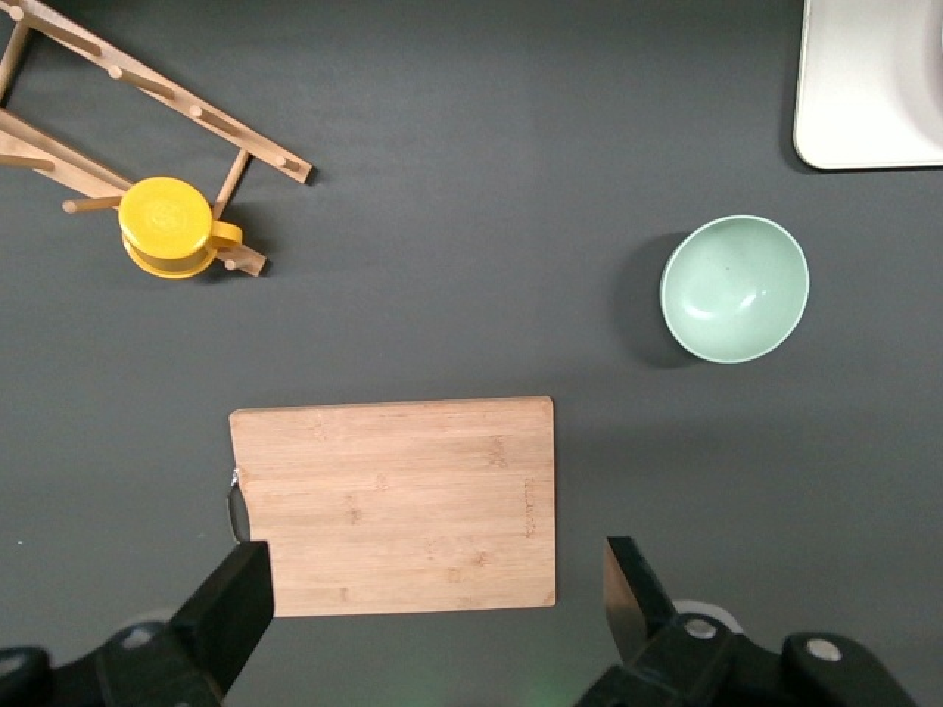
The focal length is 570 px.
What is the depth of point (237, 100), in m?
0.527
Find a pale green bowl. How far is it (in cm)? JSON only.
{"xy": [734, 280], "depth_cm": 55.2}
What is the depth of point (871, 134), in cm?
53.0
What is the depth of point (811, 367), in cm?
58.4
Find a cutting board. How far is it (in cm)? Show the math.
Position in the image: (388, 507)
Edge pixels: (248, 513), (553, 501)
Span in the image = √((553 − 248)² + (513 − 501)²) = 305 px
Real span ≈ 32.3 cm
Distance from the camera = focal length × real span ÷ span in the image = 570 × 32.3 ÷ 305 = 60.4 cm
